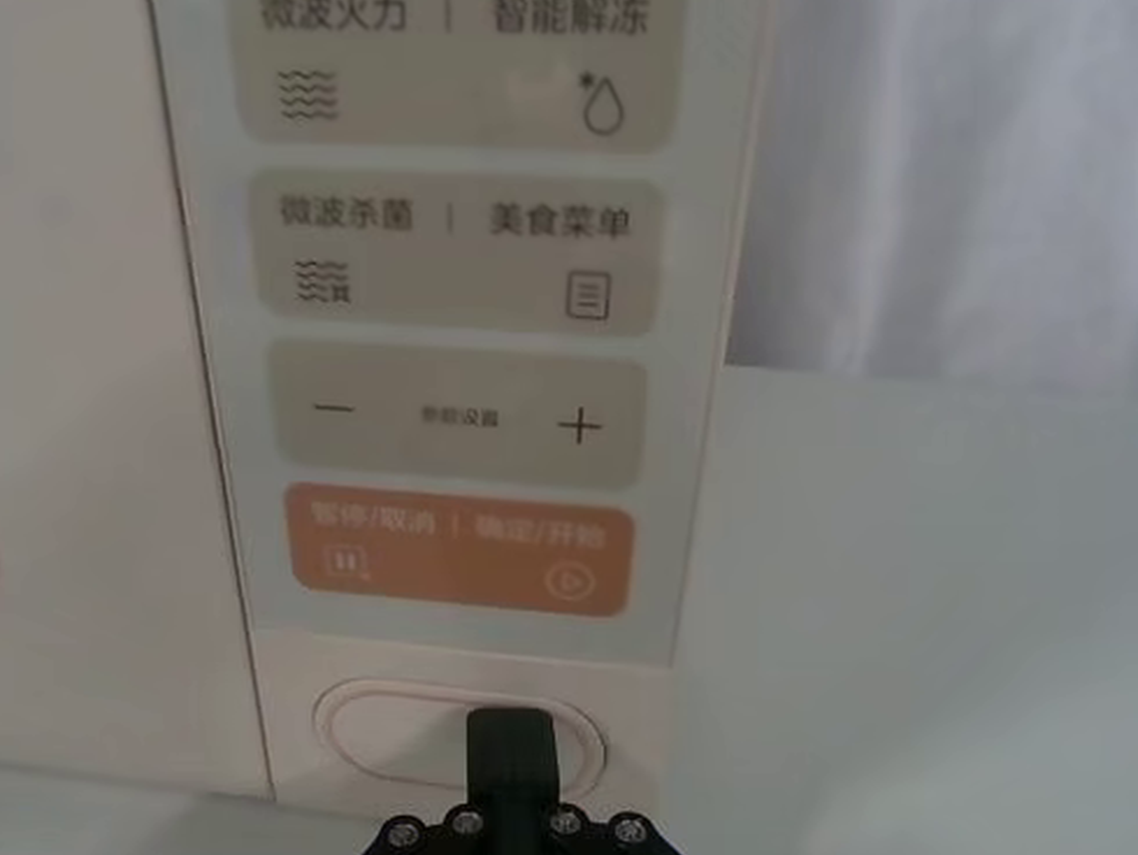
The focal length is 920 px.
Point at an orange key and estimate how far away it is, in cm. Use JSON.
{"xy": [454, 547], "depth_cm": 15.5}
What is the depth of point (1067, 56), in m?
0.407
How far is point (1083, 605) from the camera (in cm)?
27.5
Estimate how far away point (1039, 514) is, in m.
0.315
